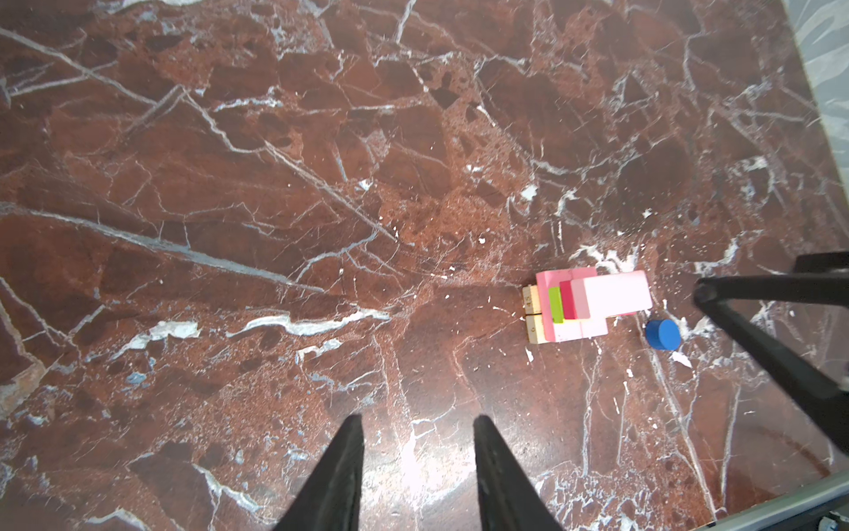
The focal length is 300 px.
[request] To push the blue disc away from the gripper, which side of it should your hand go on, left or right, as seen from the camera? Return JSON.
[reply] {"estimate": "left"}
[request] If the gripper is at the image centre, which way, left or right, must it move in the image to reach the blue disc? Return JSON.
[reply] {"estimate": "right"}
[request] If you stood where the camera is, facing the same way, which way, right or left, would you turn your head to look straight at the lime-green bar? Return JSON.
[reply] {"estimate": "right"}
